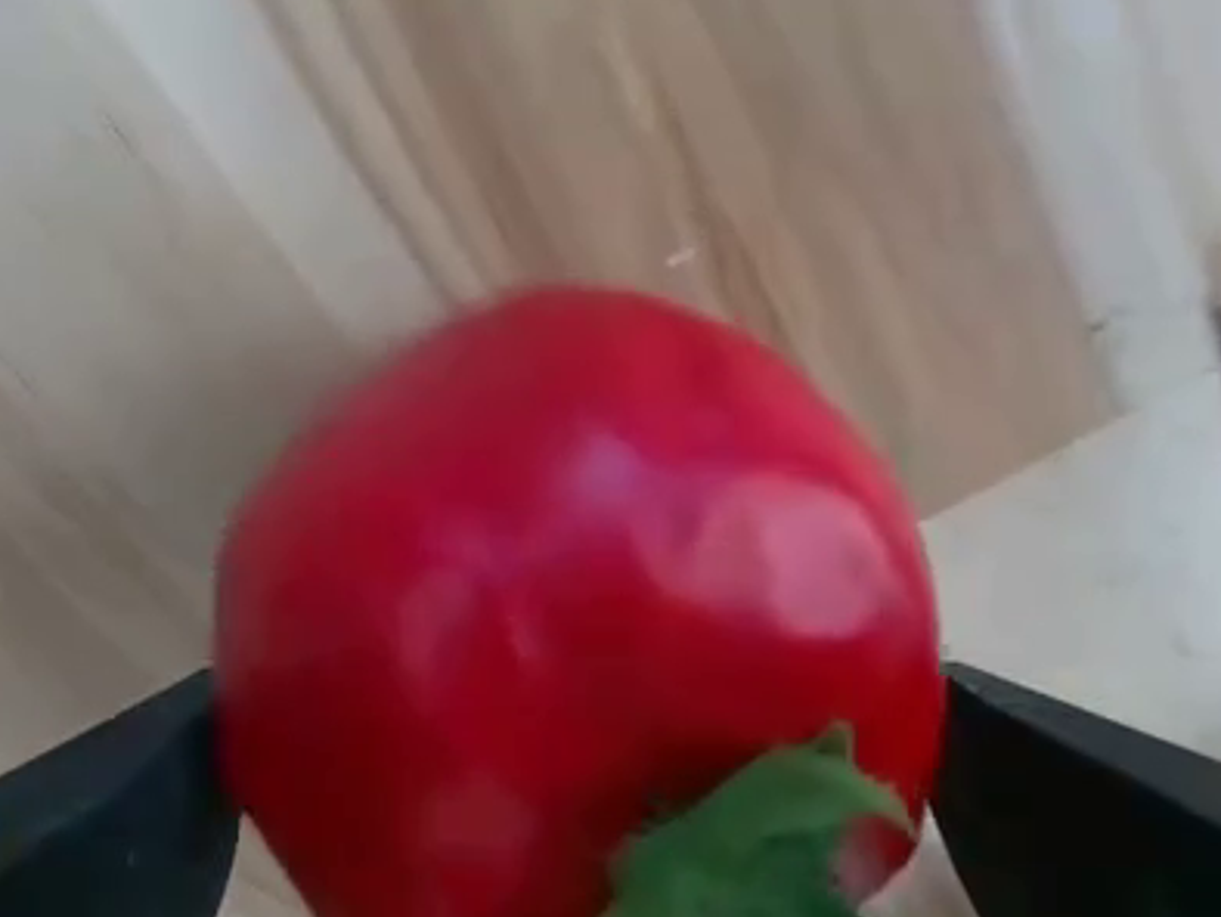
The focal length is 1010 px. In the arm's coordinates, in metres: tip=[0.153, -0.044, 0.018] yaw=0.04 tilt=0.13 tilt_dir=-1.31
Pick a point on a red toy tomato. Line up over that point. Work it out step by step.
Red toy tomato: pixel (571, 568)
Spot straight below the gripper: (600, 704)
Gap right in the image ~ -0.006 m
Gap up in the image ~ 0.028 m
Image right, in the arm's axes = (cos(yaw), sin(yaw)) = (cos(0.04), sin(0.04)) = (0.999, 0.040)
Image up, in the arm's axes = (-sin(yaw), cos(yaw)) = (-0.040, 0.999)
Move = gap right * image right + gap up * image up = -0.006 * (0.999, 0.040) + 0.028 * (-0.040, 0.999) = (-0.007, 0.028) m
New position = tip + move = (0.153, -0.044) + (-0.007, 0.028) = (0.146, -0.016) m
Length of the move = sqrt((-0.007)**2 + 0.028**2) = 0.029 m
Lined up before moving (within 0.02 m)? 0.029 >= 0.02, so no
